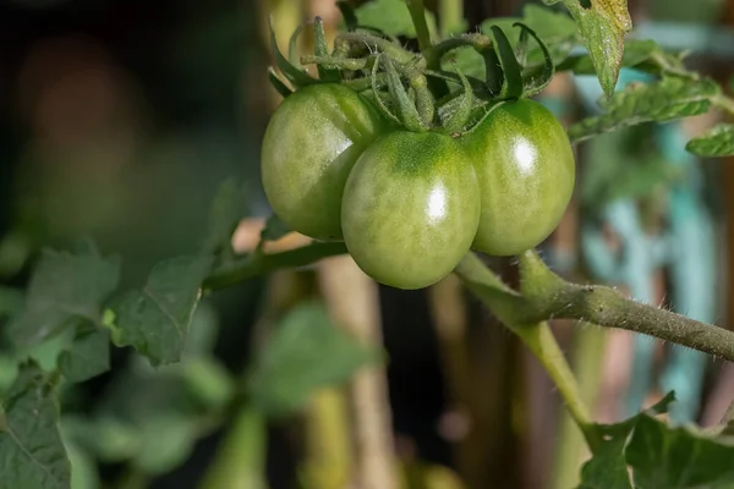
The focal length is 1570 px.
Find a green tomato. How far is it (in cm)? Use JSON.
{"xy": [410, 208], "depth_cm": 41.3}
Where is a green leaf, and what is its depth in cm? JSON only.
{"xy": [648, 105], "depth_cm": 51.0}
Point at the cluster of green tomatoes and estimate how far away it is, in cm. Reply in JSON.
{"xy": [415, 182], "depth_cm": 41.0}
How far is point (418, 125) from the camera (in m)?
0.420
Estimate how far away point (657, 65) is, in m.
0.531
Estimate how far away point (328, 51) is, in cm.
44.6
